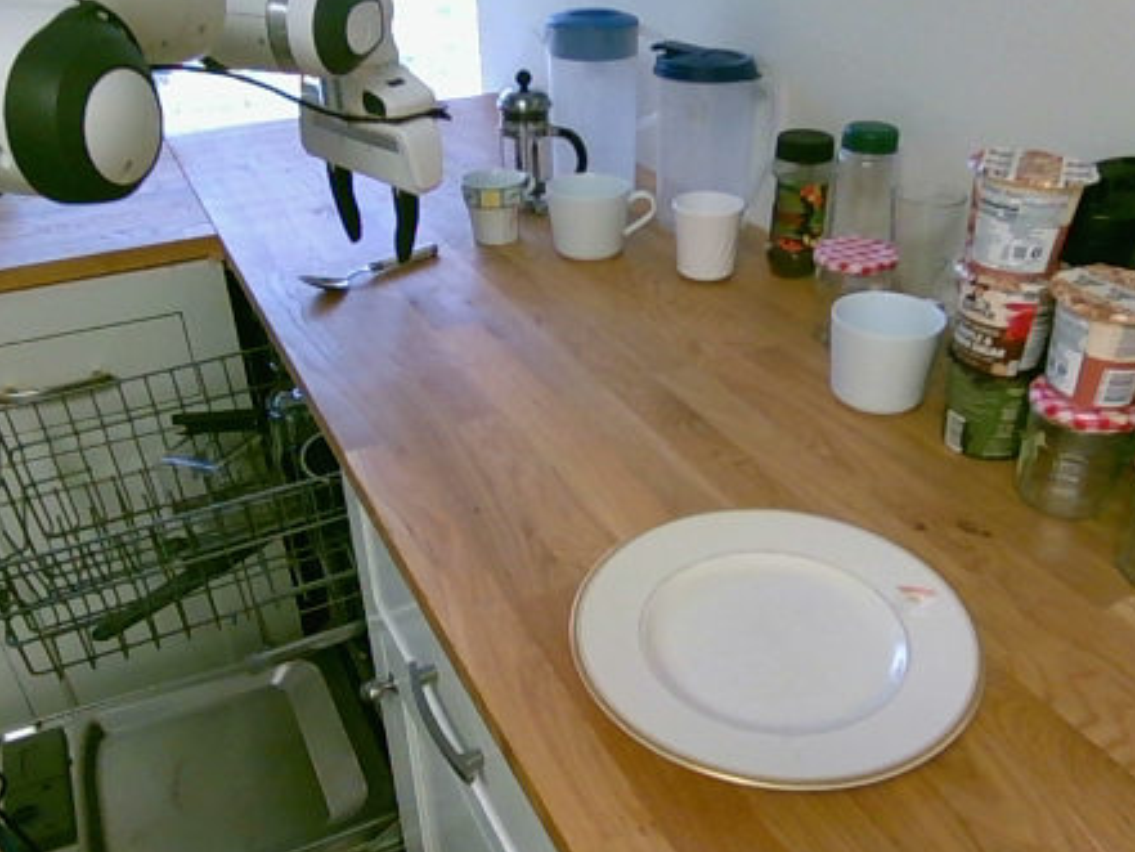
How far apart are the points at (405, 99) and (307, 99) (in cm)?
15.9
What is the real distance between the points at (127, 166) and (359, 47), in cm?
39.6
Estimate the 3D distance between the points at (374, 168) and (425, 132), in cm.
8.5
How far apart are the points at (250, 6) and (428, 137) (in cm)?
20.5
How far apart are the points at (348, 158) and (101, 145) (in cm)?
54.4
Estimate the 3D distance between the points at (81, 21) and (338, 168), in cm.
56.4
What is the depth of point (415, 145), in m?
1.017
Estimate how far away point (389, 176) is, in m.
1.062
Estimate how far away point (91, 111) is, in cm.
56.1
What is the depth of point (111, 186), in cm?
59.7
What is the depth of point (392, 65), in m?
1.017
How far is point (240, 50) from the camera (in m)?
0.916
